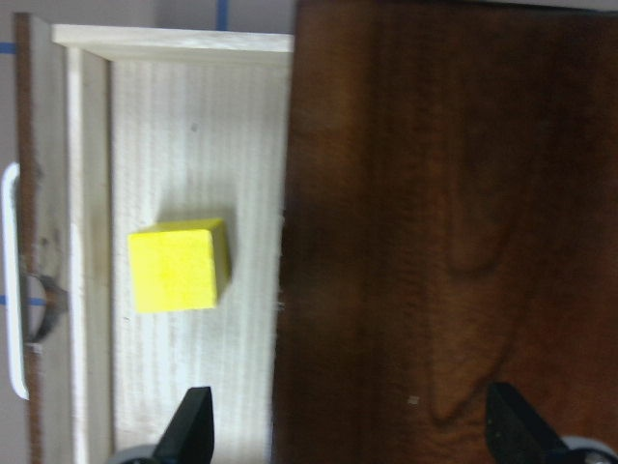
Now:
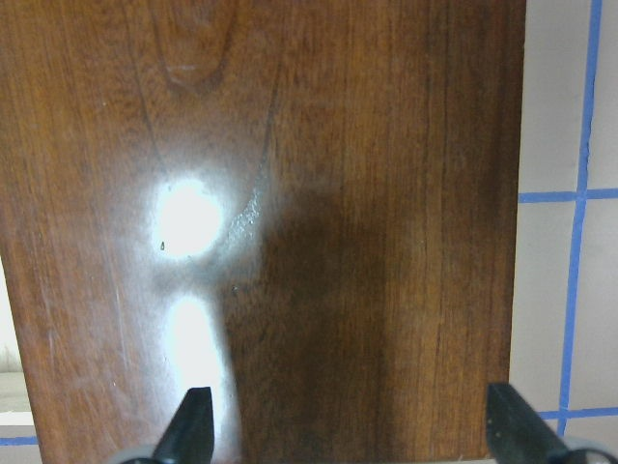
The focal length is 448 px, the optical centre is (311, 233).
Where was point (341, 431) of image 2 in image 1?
out of view
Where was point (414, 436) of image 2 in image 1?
out of view
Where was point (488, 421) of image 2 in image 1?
on the gripper
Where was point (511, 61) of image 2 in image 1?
out of view
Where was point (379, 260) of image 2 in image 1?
hidden
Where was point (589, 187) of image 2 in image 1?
out of view
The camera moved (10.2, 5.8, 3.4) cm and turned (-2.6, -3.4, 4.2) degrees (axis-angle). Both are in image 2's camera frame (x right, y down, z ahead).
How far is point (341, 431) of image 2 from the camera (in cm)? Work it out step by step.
Same point in image 1: out of view, so can't triangulate
Depth by eye ≈ 25.2 cm
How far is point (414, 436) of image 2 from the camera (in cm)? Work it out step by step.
Same point in image 1: out of view, so can't triangulate
Depth by eye ≈ 25.4 cm
